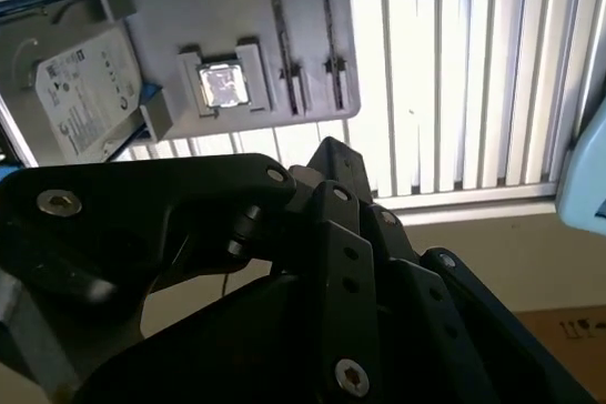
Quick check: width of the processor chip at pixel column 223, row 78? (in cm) Around 3.5 cm, I'd say.
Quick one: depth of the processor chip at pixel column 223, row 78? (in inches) Depth: 13.5 in.
